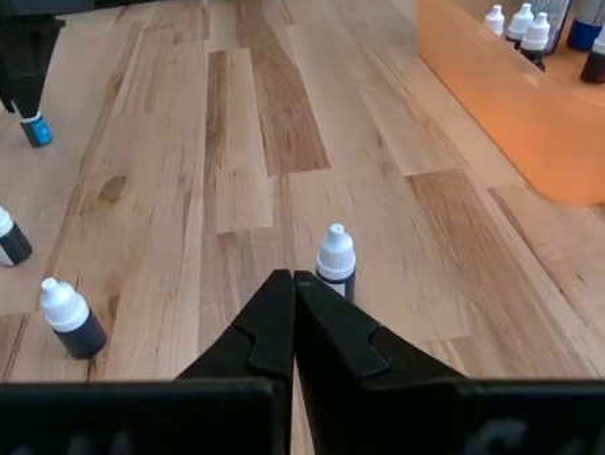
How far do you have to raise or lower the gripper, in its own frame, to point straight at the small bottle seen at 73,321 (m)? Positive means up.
-0.058
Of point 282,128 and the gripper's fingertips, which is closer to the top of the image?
Point 282,128
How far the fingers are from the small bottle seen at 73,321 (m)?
0.128
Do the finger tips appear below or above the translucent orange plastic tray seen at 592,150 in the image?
Below
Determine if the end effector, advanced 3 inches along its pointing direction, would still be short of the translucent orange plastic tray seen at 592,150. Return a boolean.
True
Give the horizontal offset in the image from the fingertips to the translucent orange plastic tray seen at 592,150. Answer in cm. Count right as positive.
16.6
